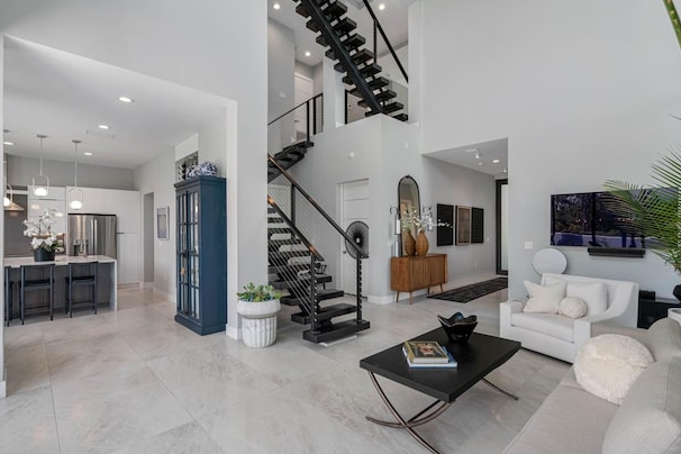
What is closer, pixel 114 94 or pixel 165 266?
pixel 114 94

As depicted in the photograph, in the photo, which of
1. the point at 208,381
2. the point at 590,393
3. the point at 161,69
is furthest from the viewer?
the point at 161,69

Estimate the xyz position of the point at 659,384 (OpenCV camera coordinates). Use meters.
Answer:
(1.21, 0.60, 1.26)

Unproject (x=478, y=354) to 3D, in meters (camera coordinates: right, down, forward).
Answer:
(0.98, 0.90, 2.38)

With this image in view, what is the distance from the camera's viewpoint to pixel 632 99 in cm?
440

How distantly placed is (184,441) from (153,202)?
6846 mm

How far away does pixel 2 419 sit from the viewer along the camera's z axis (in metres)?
2.47

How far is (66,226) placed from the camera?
24.0 feet

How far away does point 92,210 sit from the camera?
7.53 m

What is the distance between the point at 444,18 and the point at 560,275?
5.20 m

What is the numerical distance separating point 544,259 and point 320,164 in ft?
15.0

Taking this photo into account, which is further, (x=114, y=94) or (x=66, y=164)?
(x=66, y=164)

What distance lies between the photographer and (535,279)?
524 cm

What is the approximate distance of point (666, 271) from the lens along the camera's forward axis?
4134mm

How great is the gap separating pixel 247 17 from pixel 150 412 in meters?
4.41

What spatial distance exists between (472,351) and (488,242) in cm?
773

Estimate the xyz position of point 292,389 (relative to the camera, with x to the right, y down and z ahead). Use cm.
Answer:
(-40, 137, 286)

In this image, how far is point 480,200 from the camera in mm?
9184

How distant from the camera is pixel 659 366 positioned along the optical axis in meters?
1.45

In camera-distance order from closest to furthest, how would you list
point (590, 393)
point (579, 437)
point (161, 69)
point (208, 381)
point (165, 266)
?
point (579, 437) → point (590, 393) → point (208, 381) → point (161, 69) → point (165, 266)

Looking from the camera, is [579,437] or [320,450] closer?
[579,437]

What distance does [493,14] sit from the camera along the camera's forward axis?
18.8 feet

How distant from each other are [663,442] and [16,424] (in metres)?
3.61
